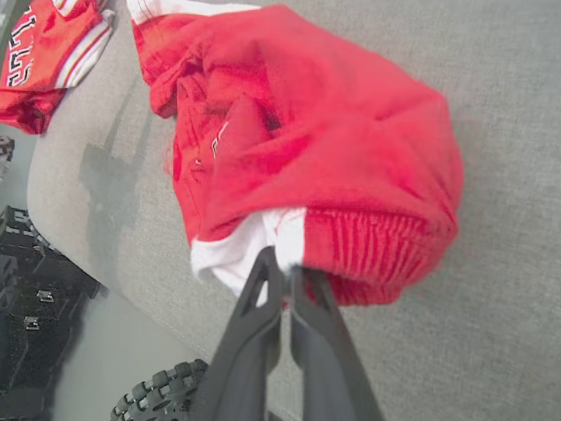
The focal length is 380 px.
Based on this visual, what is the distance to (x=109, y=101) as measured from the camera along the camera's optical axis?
1.261 ft

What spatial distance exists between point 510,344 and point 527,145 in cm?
8.3

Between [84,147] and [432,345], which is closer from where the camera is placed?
[432,345]

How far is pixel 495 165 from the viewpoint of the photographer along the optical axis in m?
0.165

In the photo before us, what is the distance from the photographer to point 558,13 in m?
0.163

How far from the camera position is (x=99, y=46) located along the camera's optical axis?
0.429 metres

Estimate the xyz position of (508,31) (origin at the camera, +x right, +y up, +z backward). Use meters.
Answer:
(0.103, 0.081, -0.173)

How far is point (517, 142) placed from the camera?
0.162 m

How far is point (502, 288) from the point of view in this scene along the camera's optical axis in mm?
156

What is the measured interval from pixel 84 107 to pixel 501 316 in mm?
432

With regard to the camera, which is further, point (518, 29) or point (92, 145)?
point (92, 145)

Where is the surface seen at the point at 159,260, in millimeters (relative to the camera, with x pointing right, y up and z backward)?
(-93, -39, -295)

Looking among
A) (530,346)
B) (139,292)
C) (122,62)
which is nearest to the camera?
(530,346)

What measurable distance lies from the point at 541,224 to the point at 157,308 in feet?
0.818

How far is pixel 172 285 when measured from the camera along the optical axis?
0.281 metres

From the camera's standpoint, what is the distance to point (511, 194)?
160 millimetres

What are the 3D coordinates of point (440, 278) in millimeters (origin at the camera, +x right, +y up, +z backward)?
(72, -31, -171)

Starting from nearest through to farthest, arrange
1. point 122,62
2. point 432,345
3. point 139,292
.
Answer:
point 432,345 < point 139,292 < point 122,62

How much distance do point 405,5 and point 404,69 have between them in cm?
4.0

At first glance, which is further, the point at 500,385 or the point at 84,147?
the point at 84,147

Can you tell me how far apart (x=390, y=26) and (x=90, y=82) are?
344 millimetres

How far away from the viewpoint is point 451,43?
0.614 ft
